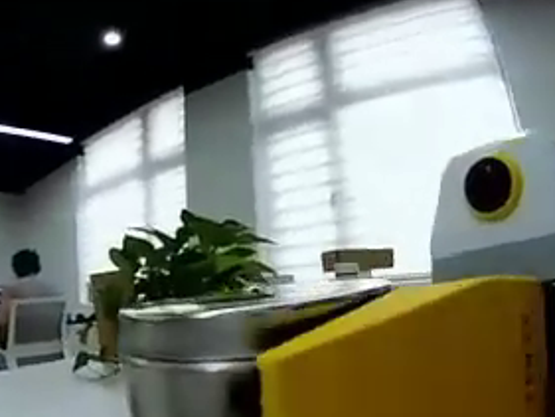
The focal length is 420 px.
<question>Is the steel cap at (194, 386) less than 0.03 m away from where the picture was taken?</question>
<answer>nope</answer>
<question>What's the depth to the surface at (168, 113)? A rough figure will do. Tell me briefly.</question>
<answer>3.5 m, roughly.</answer>
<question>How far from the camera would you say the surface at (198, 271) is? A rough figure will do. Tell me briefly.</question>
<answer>About 0.8 m from the camera.</answer>
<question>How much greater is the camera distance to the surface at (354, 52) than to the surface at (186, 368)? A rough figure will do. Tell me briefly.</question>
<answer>2.5 m farther.</answer>
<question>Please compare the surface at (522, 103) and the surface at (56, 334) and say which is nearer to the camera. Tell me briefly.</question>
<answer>The surface at (522, 103), I think.</answer>
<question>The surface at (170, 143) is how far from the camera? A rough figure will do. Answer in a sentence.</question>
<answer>I'd estimate 3.4 m.</answer>
